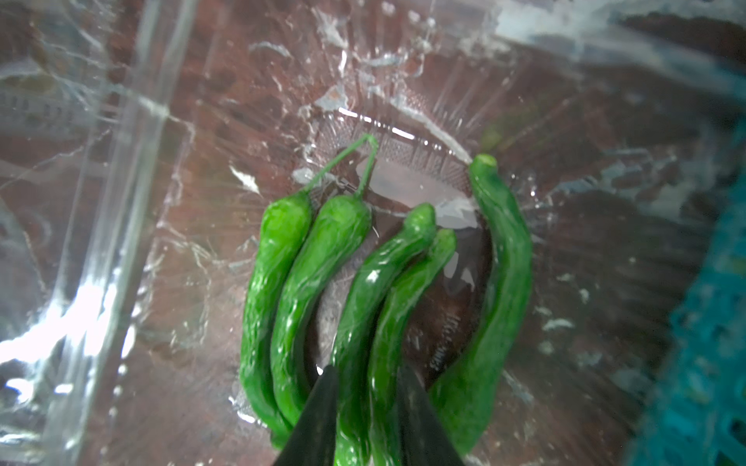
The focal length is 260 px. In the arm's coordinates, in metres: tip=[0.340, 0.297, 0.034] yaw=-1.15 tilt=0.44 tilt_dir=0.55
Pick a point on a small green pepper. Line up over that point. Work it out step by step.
Small green pepper: at (415, 279)
Where the gripper would land: (368, 375)
Offset right in the picture ≈ 0.018 m
Offset up in the picture ≈ 0.033 m
Picture right, in the arm's axes = (cos(yaw), sin(yaw)) = (cos(-1.15), sin(-1.15)) = (0.408, -0.913)
Picture up, in the arm's axes = (-sin(yaw), cos(yaw)) = (0.913, 0.408)
Move = offset right * picture right + offset up * picture up = 0.018 * (0.408, -0.913) + 0.033 * (0.913, 0.408) = (0.037, -0.003) m
New position = tip + move = (0.340, 0.297) + (0.037, -0.003) = (0.377, 0.294) m
Length of the move = sqrt(0.037^2 + (-0.003)^2) = 0.037 m
Lined up already (within 0.02 m)? 0.037 >= 0.02, so no
